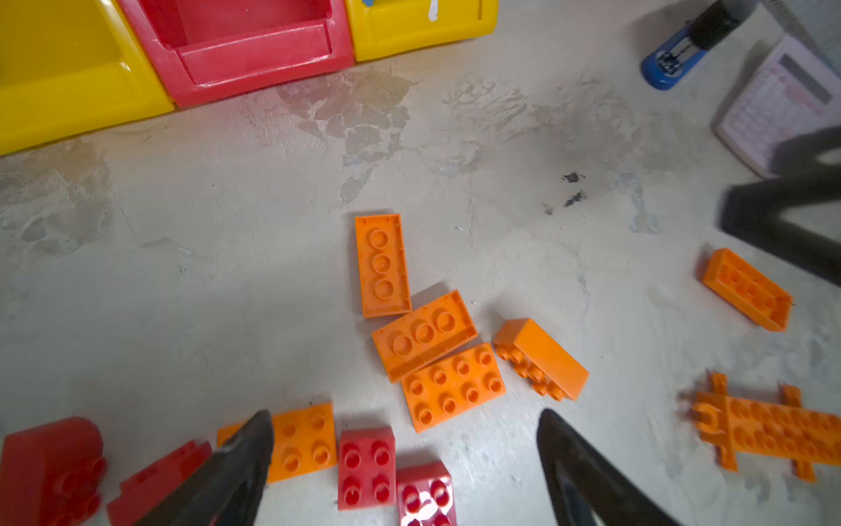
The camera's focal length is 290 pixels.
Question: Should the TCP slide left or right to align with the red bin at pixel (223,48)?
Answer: left

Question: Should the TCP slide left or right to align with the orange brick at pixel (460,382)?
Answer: right

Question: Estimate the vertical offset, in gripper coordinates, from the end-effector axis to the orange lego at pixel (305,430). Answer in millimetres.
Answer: 75 mm down

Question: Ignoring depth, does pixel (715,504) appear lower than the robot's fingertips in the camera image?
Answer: yes

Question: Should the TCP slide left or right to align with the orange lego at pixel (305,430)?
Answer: left

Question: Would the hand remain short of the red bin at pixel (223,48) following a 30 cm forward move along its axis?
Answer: no

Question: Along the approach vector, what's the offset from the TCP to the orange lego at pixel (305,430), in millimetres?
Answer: roughly 49 mm

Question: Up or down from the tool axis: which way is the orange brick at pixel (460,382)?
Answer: down

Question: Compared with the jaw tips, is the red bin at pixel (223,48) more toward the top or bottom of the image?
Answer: top

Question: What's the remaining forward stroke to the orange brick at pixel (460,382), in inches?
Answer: roughly 2.9 in

